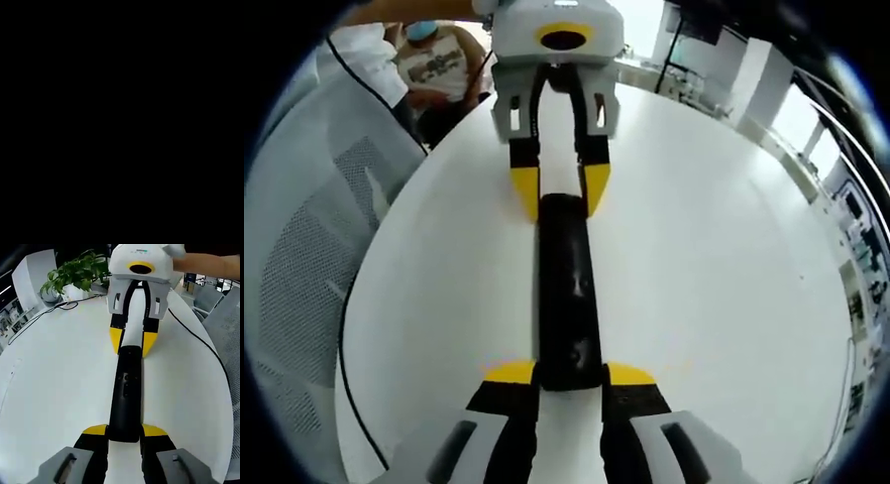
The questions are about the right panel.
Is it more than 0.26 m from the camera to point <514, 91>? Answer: no
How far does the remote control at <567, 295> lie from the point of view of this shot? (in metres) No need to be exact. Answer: About 0.13 m.
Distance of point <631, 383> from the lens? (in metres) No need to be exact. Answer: That's 0.08 m.
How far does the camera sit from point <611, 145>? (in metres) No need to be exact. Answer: That's 0.26 m.
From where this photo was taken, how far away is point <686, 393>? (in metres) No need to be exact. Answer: 0.12 m from the camera.
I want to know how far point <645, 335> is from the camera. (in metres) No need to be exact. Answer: 0.14 m from the camera.
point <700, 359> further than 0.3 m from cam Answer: no
